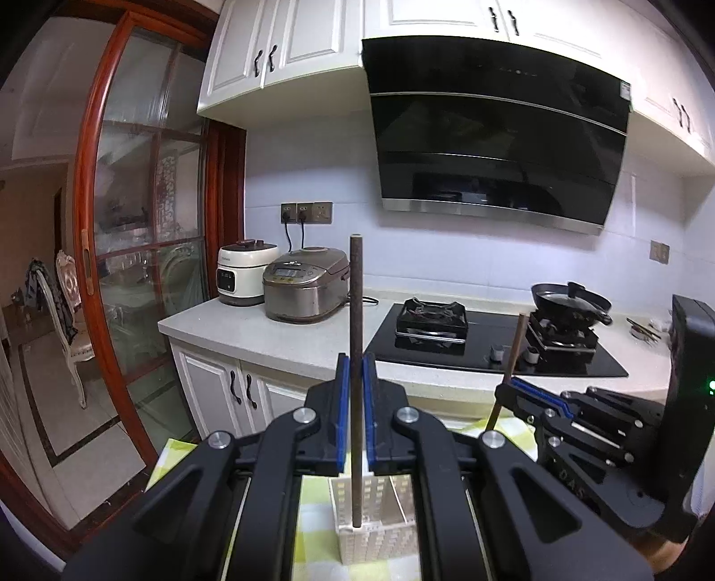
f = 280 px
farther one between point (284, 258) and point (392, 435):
point (284, 258)
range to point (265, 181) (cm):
120.8
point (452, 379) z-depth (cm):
58.0
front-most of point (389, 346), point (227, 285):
point (389, 346)
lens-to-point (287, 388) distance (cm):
72.9
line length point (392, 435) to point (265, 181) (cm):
135.7
